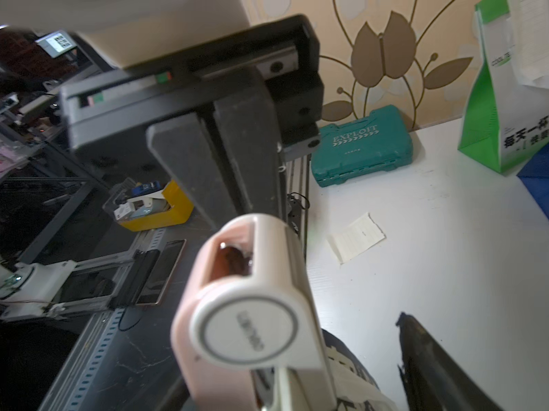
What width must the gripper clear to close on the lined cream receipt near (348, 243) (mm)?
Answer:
About 62 mm
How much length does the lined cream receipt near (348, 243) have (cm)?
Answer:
About 10.3 cm
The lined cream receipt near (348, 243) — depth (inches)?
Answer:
About 18.7 in
